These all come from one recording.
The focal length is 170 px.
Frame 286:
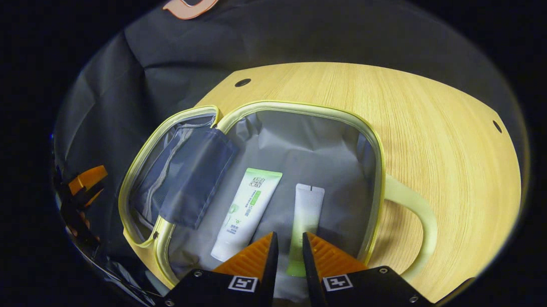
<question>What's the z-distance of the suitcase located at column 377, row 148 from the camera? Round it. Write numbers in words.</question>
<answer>Thirteen centimetres.</answer>
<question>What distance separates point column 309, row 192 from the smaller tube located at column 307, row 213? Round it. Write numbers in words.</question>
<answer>Three centimetres.</answer>
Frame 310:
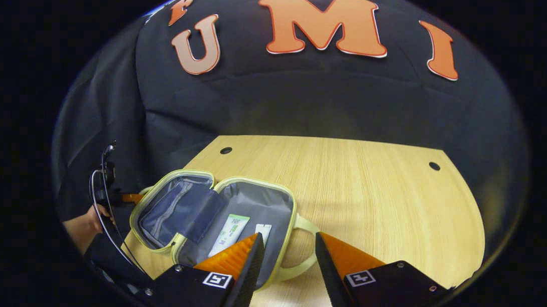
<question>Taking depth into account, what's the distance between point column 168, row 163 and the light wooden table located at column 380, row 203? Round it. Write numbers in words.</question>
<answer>One hundred one centimetres.</answer>
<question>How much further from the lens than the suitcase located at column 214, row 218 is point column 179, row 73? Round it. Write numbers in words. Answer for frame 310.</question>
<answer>Twenty-two centimetres.</answer>
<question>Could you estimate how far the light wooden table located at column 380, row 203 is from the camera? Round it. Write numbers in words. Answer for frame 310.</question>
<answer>Thirty-four centimetres.</answer>
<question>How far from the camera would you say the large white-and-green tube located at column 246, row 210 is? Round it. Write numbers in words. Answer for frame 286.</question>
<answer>Eighteen centimetres.</answer>
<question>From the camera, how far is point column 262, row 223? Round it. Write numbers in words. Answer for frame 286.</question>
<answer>Eighteen centimetres.</answer>
